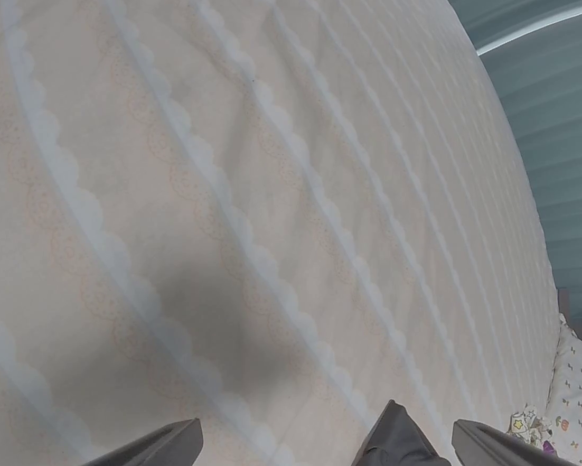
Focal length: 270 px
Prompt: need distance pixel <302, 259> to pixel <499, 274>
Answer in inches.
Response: Looks like 18.6 in.

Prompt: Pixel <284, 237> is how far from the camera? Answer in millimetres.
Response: Looks like 195 mm.

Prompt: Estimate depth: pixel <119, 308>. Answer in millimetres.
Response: The depth is 130 mm.

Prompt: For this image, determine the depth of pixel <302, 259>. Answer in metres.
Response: 0.200 m from the camera.

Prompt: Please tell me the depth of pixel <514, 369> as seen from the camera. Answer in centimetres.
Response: 44.2 cm, roughly.

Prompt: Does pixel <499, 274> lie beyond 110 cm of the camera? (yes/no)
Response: No.

